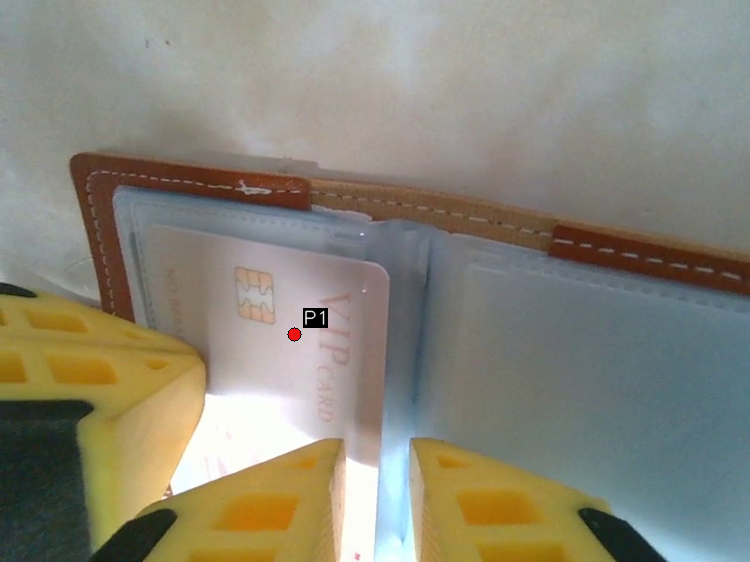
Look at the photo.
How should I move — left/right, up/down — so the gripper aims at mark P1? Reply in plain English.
The end effector points straight at mark P1 after shifting 1.6 centimeters to the left and 2.5 centimeters up.

